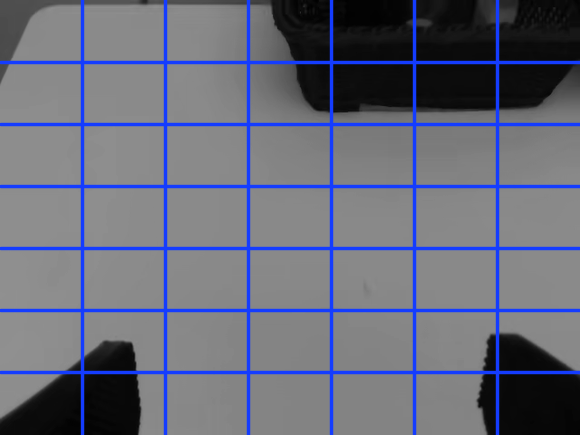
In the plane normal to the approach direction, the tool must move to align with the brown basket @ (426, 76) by 4.6 in right and 0.0 in up.
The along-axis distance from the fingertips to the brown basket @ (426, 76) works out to 15.8 in.
